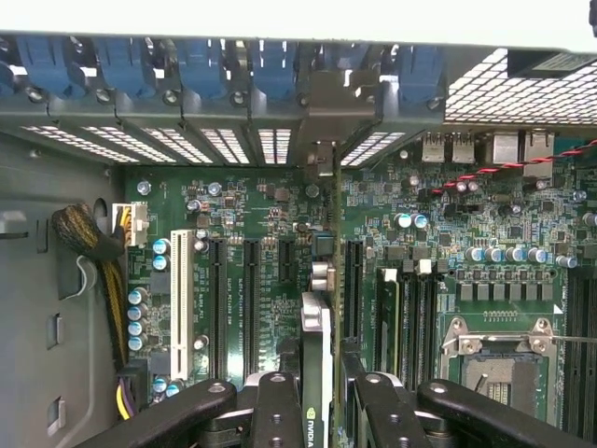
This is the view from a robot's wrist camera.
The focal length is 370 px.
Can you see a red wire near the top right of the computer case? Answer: Yes, a thin red wire runs across the top right.
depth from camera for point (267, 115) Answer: 4.5 inches
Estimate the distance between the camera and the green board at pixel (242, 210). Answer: 8.7 inches
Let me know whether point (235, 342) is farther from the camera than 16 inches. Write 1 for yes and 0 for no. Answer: 0
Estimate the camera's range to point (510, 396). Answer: 9.1 inches
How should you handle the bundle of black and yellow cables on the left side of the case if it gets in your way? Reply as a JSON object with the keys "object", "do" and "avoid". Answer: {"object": "black and yellow cable bundle", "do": "push it gently toward the case wall", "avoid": "pulling on the wires or straining the connector"}
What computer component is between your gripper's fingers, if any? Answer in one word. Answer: GPU
